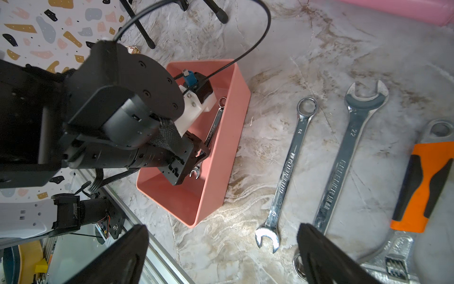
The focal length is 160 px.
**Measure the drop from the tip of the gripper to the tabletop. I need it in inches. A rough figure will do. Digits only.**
7

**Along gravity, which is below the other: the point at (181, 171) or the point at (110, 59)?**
point at (181, 171)

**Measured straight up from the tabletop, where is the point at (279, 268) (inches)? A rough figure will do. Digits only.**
0

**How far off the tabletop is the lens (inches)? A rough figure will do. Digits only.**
10

